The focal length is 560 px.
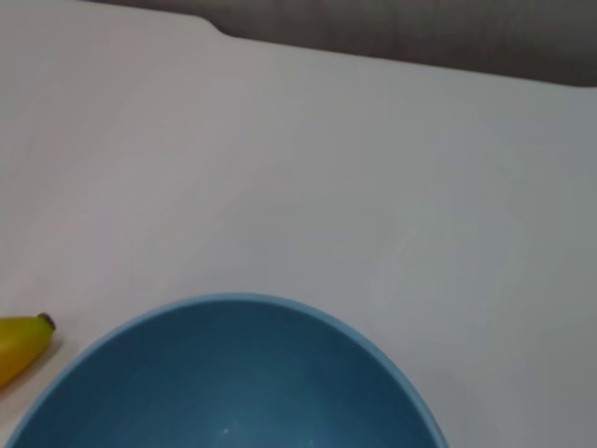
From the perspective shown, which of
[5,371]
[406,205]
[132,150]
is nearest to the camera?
[5,371]

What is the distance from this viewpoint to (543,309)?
310 millimetres

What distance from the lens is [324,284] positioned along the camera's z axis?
0.339 meters

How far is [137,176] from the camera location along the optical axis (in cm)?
42.6

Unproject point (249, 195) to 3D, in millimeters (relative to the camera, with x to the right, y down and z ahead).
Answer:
(-39, -21, 398)

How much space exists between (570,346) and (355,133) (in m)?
0.213

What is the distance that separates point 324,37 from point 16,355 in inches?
15.24

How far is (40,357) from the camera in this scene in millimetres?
330

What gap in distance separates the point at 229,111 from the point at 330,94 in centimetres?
8.4

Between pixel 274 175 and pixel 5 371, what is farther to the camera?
pixel 274 175

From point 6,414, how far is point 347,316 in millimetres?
193

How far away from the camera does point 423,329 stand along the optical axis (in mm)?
310

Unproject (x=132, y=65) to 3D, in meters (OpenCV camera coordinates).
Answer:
(-0.161, -0.149, 0.533)

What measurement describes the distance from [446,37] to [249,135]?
0.196 meters

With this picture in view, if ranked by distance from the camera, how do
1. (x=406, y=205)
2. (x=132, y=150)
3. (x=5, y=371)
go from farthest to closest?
1. (x=132, y=150)
2. (x=406, y=205)
3. (x=5, y=371)

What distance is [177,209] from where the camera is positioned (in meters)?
0.398

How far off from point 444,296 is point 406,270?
0.028 m

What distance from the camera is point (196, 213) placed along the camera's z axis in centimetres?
39.3

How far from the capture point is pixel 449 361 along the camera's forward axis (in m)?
0.296

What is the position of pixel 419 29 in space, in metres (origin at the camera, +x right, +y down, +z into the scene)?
(0.100, -0.171, 0.496)

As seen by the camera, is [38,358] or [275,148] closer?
[38,358]

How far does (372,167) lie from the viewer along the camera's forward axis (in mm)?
401

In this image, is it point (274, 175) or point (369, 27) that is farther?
point (369, 27)
